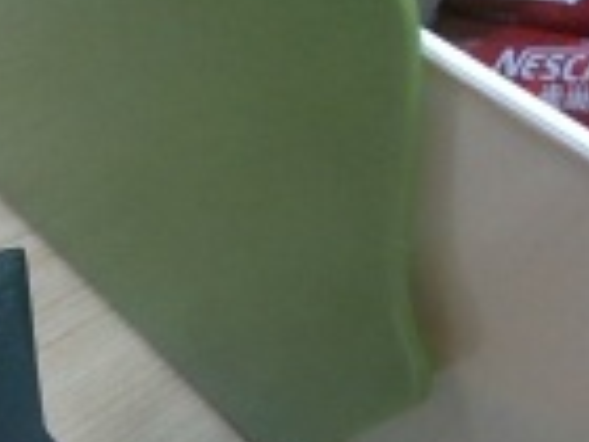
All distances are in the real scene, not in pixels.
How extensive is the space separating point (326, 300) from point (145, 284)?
6.6 centimetres

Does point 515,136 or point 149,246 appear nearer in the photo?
point 515,136

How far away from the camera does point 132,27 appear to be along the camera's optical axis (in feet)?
0.46

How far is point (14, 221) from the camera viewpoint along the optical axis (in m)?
0.24

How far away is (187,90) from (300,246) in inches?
1.11

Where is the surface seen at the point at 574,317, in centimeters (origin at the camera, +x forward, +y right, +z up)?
(9.9, 3.1, -1.1)

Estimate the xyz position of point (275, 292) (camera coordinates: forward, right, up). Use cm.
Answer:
(14.7, -0.3, -1.2)

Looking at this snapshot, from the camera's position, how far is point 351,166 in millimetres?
114

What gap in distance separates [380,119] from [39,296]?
137 mm

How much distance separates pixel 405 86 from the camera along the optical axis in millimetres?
100

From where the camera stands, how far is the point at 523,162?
95 mm

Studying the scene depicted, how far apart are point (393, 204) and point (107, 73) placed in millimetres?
64

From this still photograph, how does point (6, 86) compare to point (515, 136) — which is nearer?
point (515, 136)

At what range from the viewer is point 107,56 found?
151 millimetres

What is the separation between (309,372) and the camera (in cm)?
15.2

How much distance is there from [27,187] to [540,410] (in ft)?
0.46

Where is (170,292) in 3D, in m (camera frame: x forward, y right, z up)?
(0.182, -0.024, -0.014)

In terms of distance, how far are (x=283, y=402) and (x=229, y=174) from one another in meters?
0.05

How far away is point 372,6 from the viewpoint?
9.7 cm

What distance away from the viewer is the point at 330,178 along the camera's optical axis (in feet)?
0.39
